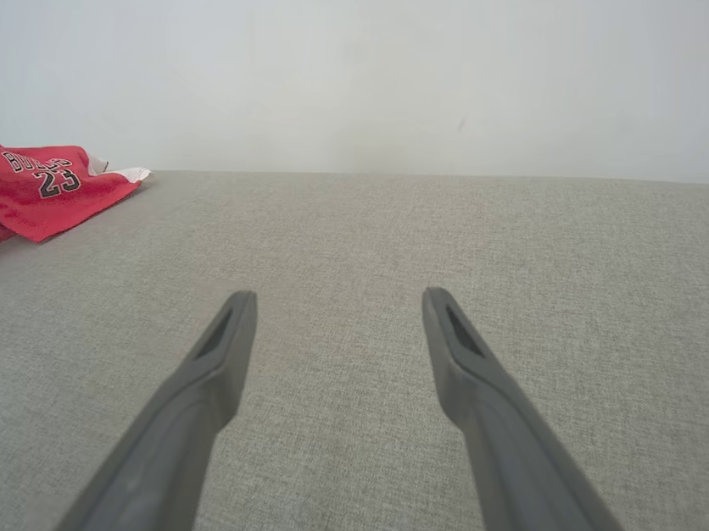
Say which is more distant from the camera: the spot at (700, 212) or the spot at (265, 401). The spot at (700, 212)
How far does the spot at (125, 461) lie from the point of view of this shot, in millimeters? About 62 millimeters
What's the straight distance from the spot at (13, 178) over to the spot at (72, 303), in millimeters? About 172 millimeters
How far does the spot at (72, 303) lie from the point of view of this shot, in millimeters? About 295 millimeters
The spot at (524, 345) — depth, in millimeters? About 212 millimeters
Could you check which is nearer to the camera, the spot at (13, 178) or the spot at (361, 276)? The spot at (361, 276)
